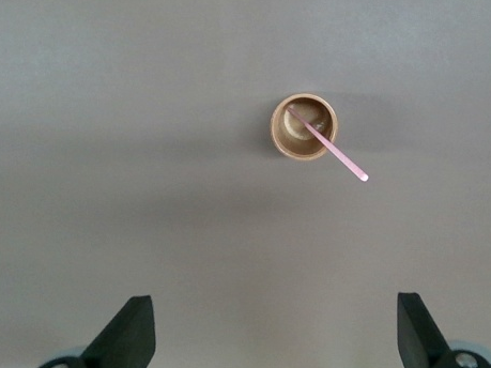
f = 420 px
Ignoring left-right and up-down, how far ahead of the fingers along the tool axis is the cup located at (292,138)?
448 mm
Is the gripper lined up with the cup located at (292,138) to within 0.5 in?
no
